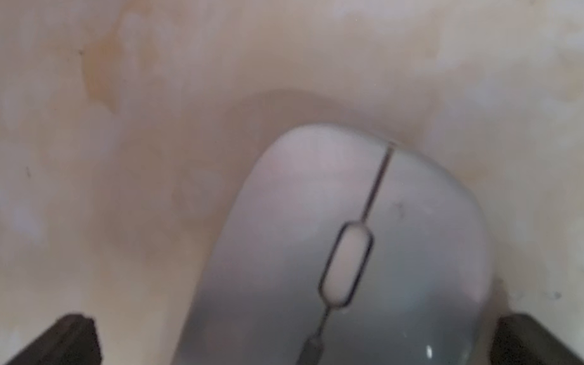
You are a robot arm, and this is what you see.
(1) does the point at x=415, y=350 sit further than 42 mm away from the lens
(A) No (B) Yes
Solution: B
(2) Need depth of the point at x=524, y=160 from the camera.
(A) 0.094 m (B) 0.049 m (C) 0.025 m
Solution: A
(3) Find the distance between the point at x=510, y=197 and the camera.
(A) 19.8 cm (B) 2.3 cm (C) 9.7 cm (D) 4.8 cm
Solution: C
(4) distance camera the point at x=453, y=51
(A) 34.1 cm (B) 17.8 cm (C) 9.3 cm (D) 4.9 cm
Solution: C
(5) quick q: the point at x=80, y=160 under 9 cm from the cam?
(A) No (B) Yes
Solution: A
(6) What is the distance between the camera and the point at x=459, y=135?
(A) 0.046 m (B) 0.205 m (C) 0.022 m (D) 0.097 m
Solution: D
